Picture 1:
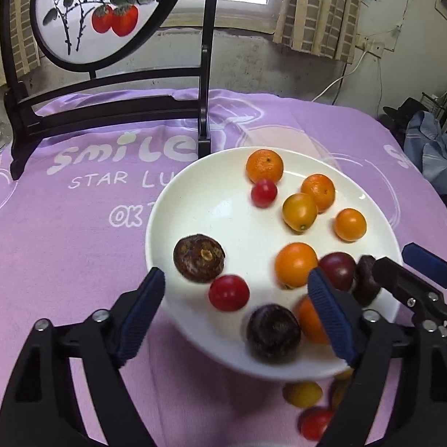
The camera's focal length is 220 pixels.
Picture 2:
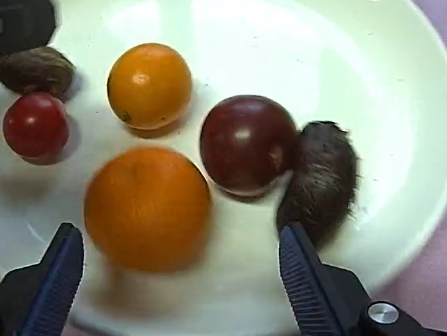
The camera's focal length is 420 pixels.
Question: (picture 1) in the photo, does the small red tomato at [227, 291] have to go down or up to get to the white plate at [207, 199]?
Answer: Up.

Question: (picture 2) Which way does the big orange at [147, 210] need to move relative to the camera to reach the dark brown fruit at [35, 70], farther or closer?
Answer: Farther.

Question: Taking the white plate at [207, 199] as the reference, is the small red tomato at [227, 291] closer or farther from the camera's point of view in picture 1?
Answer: Closer.

